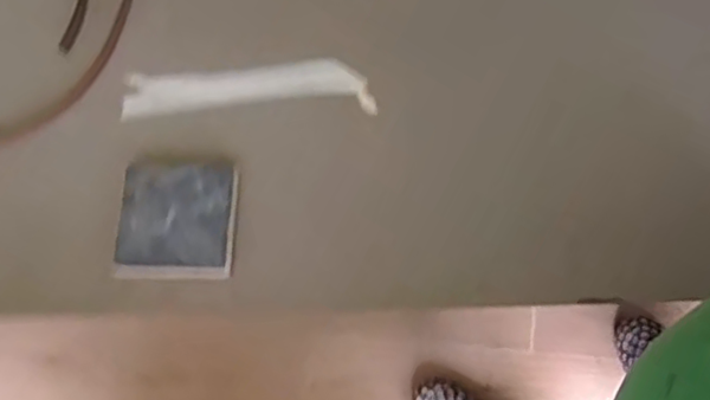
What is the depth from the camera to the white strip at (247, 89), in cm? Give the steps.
Opposite edges: (125, 92), (369, 87)
Real size parallel to the image plane ≈ 26.5 cm
Size in pixels = √((369 − 125)² + (92 − 87)²) = 244 px
Focal length ≈ 730 px
Depth = focal length × real size ÷ size in pixels = 730 × 26.5 ÷ 244 = 79.3 cm
